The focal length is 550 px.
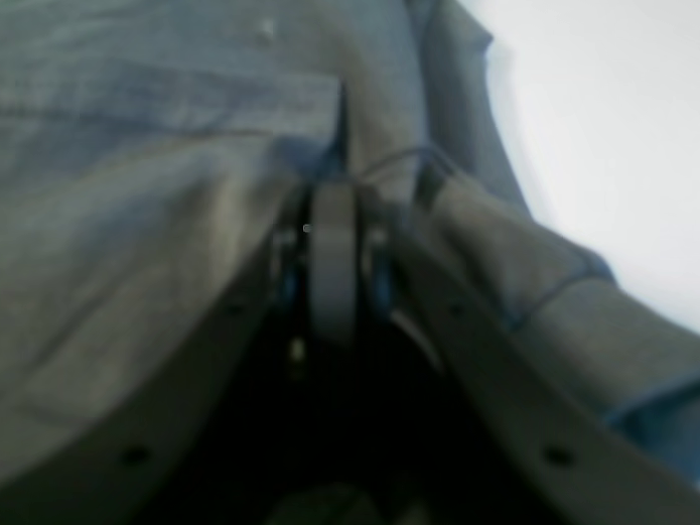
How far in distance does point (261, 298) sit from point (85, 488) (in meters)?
0.040

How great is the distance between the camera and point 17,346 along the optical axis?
143 millimetres

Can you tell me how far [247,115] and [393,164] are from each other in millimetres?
48

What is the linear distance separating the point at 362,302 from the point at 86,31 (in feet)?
0.471

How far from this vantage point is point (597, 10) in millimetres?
199

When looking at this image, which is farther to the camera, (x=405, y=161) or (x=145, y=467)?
(x=405, y=161)

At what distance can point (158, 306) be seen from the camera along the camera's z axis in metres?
0.145

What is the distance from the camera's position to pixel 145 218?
0.496 ft

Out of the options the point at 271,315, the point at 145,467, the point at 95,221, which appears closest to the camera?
the point at 145,467

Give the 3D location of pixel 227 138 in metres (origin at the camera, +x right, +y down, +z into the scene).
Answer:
(-0.036, -0.037, 0.163)

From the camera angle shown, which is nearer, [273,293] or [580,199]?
[273,293]

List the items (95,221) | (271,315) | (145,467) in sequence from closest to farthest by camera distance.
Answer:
1. (145,467)
2. (271,315)
3. (95,221)

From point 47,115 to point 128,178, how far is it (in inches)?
1.37

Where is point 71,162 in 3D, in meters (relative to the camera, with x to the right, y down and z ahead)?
(-0.083, -0.030, 0.163)

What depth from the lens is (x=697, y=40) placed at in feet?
0.629

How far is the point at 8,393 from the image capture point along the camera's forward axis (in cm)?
13.9

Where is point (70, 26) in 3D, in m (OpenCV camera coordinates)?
(-0.092, -0.077, 0.179)

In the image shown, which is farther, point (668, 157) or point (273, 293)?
point (668, 157)

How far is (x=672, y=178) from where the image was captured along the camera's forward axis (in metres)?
0.178

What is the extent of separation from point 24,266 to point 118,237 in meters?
0.026

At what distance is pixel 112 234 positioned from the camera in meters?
0.149

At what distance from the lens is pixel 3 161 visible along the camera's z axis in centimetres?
16.2

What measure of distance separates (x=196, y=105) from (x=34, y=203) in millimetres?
55
